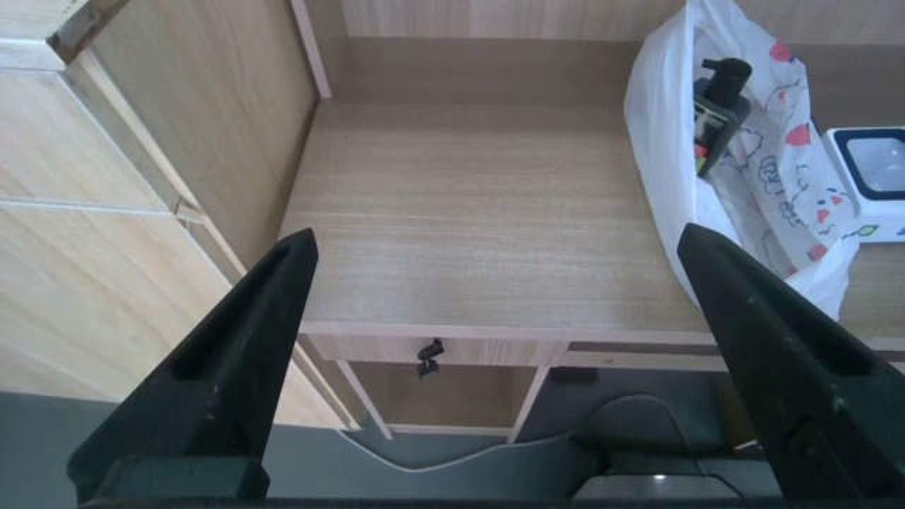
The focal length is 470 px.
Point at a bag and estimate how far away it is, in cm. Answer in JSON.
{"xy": [771, 200], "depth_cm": 46.8}
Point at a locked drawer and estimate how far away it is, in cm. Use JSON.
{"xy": [359, 348], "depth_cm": 52.6}
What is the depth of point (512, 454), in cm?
101.9
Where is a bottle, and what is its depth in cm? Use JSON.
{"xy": [721, 106], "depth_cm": 45.8}
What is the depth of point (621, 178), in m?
0.530
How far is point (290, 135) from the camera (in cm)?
54.5
